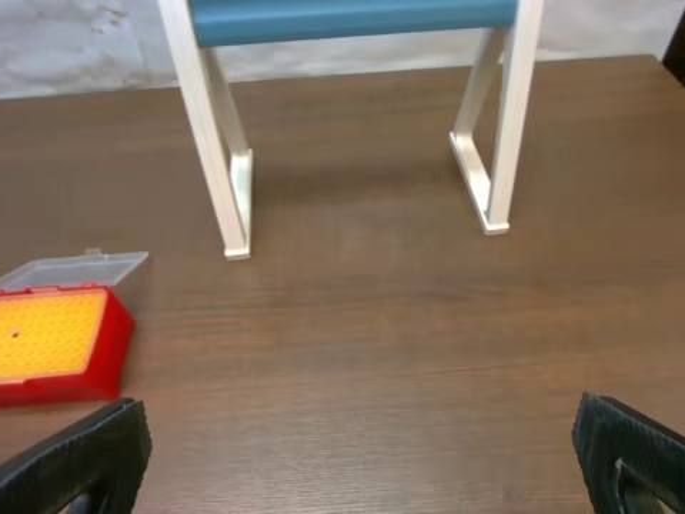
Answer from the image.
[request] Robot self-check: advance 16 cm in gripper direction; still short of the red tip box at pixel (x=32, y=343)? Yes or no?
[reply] yes
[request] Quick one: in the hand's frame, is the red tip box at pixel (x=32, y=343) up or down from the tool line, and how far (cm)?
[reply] Go 17.1 cm down.
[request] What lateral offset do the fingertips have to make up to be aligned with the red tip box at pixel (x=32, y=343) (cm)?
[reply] 28.1 cm to the left, roughly.
